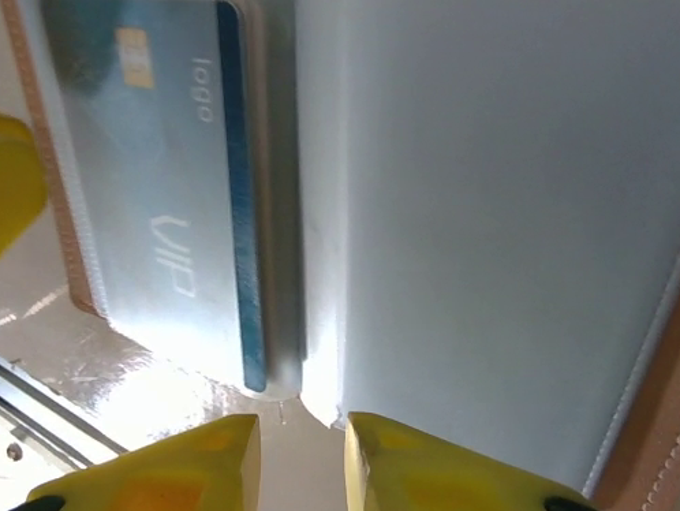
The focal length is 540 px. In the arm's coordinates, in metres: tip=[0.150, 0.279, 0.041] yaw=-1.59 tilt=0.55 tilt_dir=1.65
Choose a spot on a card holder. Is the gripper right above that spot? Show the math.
Card holder: pixel (361, 33)
Where the gripper would land: (358, 370)
Error right in the image ≈ -0.003 m
Error up in the image ≈ 0.064 m
Image right, in the arm's axes = (cos(yaw), sin(yaw)) = (cos(-1.59), sin(-1.59)) = (-0.019, -1.000)
Image up, in the arm's axes = (-sin(yaw), cos(yaw)) = (1.000, -0.019)
Move = error right · image right + error up · image up = -0.003 · (-0.019, -1.000) + 0.064 · (1.000, -0.019) = (0.064, 0.002) m
New position = tip + move = (0.150, 0.279) + (0.064, 0.002) = (0.214, 0.281) m
Length of the move = √(0.064² + 0.002²) = 0.064 m
Lined up (within 0.02 m)? 0.064 ≥ 0.02, so no
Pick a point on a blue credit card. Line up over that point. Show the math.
Blue credit card: pixel (152, 71)
Where the gripper would land: (358, 370)
Error right in the image ≈ -0.047 m
Error up in the image ≈ 0.054 m
Image right, in the arm's axes = (cos(yaw), sin(yaw)) = (cos(-1.59), sin(-1.59)) = (-0.019, -1.000)
Image up, in the arm's axes = (-sin(yaw), cos(yaw)) = (1.000, -0.019)
Move = error right · image right + error up · image up = -0.047 · (-0.019, -1.000) + 0.054 · (1.000, -0.019) = (0.055, 0.046) m
New position = tip + move = (0.150, 0.279) + (0.055, 0.046) = (0.205, 0.325) m
Length of the move = √(0.055² + 0.046²) = 0.072 m
Lined up before the move (within 0.02 m)? 0.072 ≥ 0.02, so no
